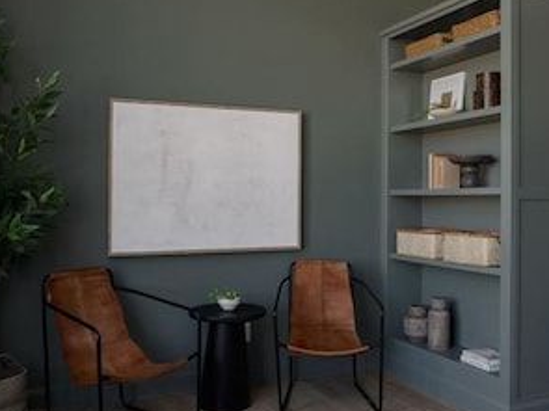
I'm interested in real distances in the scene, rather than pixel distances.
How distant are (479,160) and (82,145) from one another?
229 centimetres

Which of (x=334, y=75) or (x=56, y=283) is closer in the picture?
(x=56, y=283)

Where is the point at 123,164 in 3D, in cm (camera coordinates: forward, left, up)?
(340, 85, 23)

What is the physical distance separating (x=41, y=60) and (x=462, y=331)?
2.99 m

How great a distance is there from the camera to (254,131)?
3682 millimetres

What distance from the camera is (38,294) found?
10.8ft

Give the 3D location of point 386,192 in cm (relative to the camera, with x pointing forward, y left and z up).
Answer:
(400, -77, 9)

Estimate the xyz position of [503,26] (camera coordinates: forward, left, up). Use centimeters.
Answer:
(299, -120, 93)

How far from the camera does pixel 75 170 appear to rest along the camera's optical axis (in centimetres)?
333

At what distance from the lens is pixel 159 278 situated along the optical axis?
11.6 feet

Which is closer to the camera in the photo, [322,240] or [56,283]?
[56,283]

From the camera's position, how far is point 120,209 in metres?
3.41

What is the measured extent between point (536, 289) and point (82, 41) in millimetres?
2837

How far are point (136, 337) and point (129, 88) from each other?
1.45m

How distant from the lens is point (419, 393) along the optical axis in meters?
3.58

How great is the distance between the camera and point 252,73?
146 inches

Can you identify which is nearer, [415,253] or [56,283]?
[56,283]

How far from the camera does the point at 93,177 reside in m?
3.37

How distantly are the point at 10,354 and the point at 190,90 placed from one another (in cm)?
177

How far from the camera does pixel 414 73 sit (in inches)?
161

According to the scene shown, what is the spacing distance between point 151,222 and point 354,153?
1.43m
